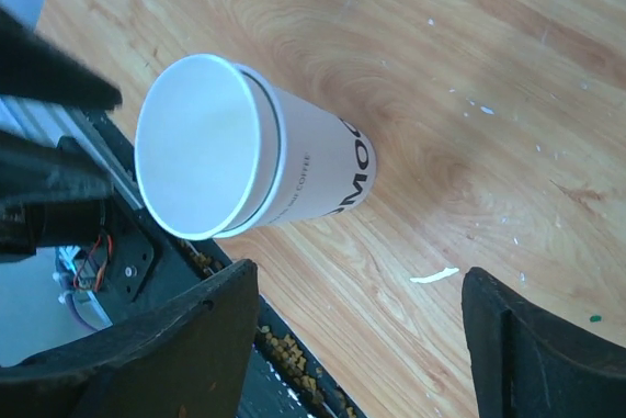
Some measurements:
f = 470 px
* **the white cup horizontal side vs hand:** Left.
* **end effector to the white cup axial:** 6.6 cm.
